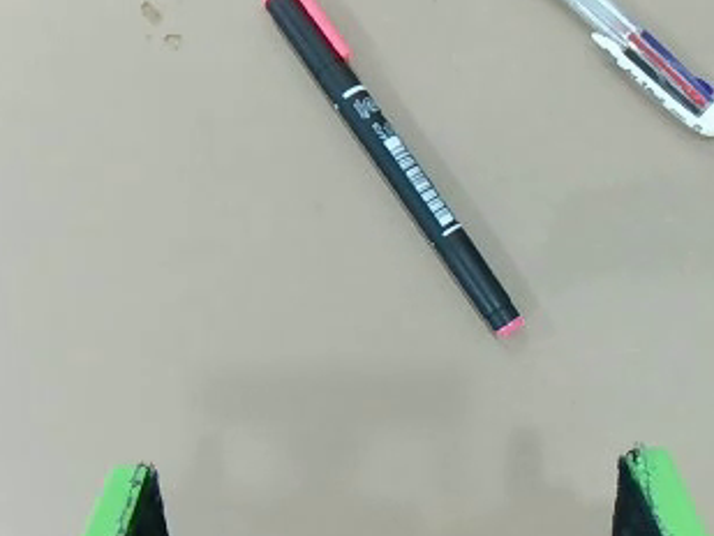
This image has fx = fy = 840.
The 3D distance between the surface at (373, 259) and the surface at (701, 294) comes to 99 mm.
The camera sees the surface at (77, 410) at a depth of 261 mm.
As far as I can tell, the surface at (202, 523) is 250 mm from the camera.
